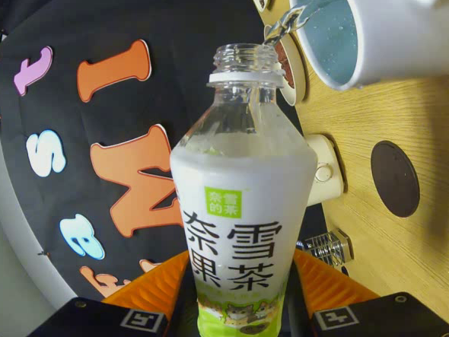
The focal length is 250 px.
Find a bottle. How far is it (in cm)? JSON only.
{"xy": [243, 157], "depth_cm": 7.9}
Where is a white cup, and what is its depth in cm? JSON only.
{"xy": [388, 27], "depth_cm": 7.5}
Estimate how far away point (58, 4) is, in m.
0.689
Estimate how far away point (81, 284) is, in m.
0.822
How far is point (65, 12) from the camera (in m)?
0.689
